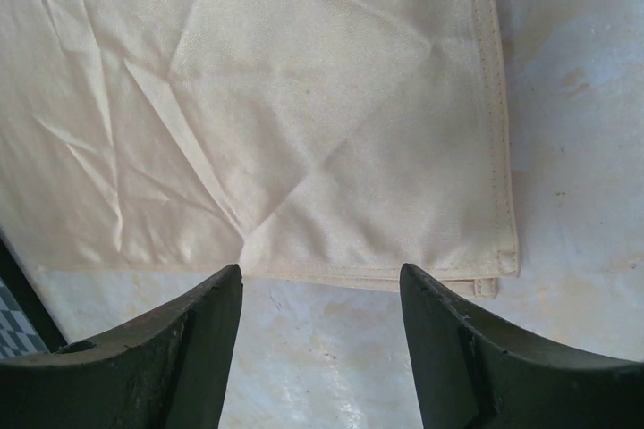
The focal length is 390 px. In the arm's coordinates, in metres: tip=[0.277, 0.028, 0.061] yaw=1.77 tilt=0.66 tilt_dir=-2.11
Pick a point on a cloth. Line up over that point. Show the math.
Cloth: pixel (195, 134)
Going straight down, the gripper lands at: (371, 222)
Offset right in the picture: about -0.110 m
Offset up in the picture: about 0.030 m
Picture right, in the arm's axes = (cos(yaw), sin(yaw)) = (cos(1.77), sin(1.77)) = (-0.198, 0.980)
Picture up, in the arm's axes = (-sin(yaw), cos(yaw)) = (-0.980, -0.198)
Move = offset right * picture right + offset up * picture up = -0.110 * (-0.198, 0.980) + 0.030 * (-0.980, -0.198) = (-0.008, -0.114) m
Target = tip + move = (0.277, 0.028) + (-0.008, -0.114) = (0.269, -0.086) m
Length of the move = sqrt((-0.008)^2 + (-0.114)^2) = 0.114 m
Already lined up (within 0.02 m)? 0.114 >= 0.02, so no
